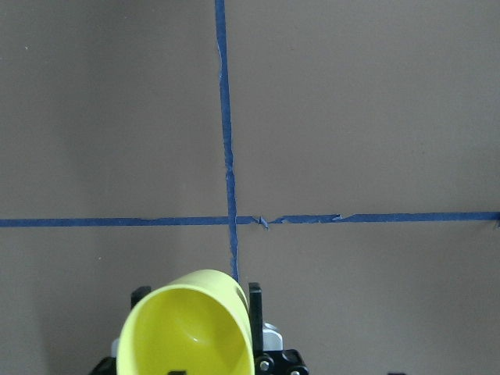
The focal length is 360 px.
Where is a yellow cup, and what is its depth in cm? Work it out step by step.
Position in the image: (190, 326)
Opposite edges: (125, 322), (248, 322)
Apparent size = 248 - 125 = 123 px
Actual size: about 6.9 cm
Depth = focal length * actual size / apparent size = 360 * 6.9 / 123 = 20.2 cm
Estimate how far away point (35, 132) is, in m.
0.413
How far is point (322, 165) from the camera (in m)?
0.404
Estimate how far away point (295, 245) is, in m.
0.426
